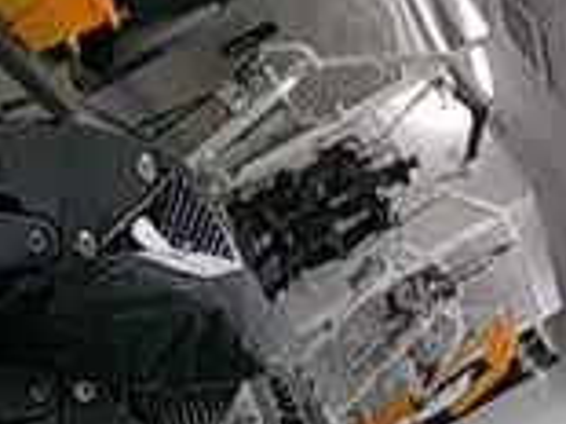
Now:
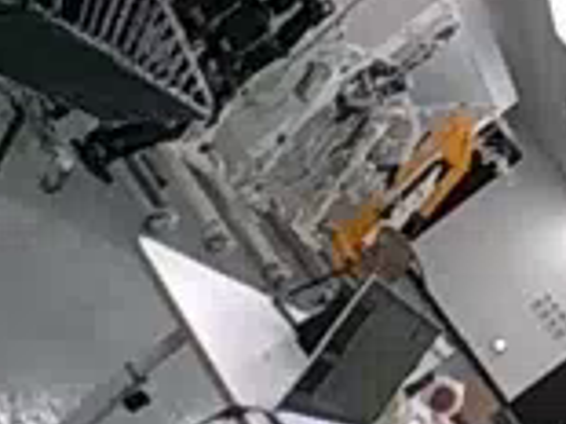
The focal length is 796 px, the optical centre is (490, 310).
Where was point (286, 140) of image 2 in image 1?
[333, 327]
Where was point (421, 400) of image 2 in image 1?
out of view
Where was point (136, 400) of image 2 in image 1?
out of view
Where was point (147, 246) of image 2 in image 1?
out of view
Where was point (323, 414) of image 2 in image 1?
out of view
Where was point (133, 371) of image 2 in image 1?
out of view
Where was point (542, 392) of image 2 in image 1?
out of view
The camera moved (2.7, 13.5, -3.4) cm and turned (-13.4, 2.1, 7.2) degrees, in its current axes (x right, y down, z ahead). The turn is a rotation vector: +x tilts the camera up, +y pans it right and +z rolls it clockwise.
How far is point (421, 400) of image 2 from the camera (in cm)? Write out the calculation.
Match in image 1: out of view, so can't triangulate
Estimated depth ≈ 196.4 cm
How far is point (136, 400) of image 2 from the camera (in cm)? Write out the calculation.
Match in image 1: out of view, so can't triangulate
Estimated depth ≈ 118.4 cm
